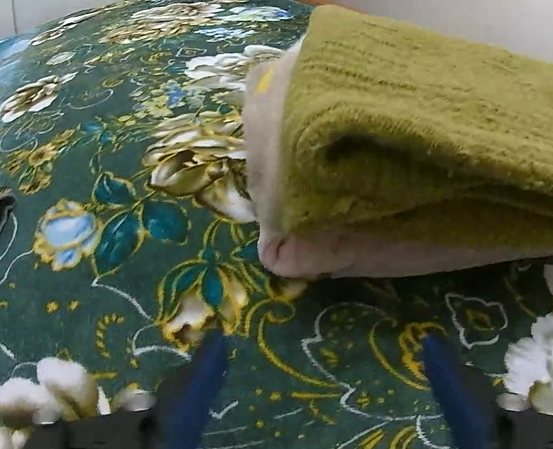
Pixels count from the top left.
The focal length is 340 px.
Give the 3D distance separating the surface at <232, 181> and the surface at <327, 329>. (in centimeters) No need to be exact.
16
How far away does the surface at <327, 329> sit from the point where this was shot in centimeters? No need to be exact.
20
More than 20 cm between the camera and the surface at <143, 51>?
yes
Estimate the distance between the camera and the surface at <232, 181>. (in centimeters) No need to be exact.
30
